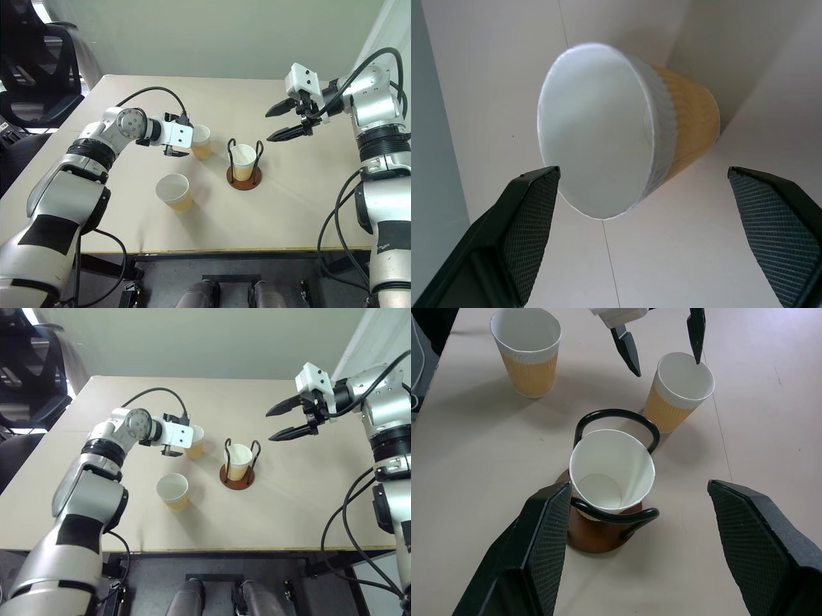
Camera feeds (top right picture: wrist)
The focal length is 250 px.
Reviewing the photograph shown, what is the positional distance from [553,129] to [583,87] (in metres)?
0.027

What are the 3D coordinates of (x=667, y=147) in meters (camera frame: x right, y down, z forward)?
(0.019, -0.003, 0.092)

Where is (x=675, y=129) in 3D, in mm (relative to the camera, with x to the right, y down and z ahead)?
(23, -10, 96)

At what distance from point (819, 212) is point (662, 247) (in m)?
0.160

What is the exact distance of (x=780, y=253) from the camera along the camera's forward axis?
7.2cm

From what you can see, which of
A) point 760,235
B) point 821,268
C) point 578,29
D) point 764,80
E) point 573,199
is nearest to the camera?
point 821,268

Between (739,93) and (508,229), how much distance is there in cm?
14.7

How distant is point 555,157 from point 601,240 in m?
0.161

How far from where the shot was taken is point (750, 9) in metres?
0.140

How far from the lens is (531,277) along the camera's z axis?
0.074 meters

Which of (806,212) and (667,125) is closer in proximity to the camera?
(806,212)

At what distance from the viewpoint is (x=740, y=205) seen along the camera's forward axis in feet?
0.318

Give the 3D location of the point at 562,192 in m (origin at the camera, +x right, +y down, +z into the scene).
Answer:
(-0.025, 0.017, 0.118)

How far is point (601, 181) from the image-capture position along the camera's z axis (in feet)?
0.426

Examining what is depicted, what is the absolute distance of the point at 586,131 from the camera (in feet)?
0.466

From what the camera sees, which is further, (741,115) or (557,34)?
(557,34)

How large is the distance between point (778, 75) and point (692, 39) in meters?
0.057

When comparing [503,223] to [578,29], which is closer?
[503,223]

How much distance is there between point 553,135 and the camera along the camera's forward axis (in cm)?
13.1

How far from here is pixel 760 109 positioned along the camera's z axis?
146 mm

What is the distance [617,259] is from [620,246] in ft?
0.062

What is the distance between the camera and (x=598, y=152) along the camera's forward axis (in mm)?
144

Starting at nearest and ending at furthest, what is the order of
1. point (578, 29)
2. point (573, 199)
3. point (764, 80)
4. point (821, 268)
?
1. point (821, 268)
2. point (573, 199)
3. point (764, 80)
4. point (578, 29)
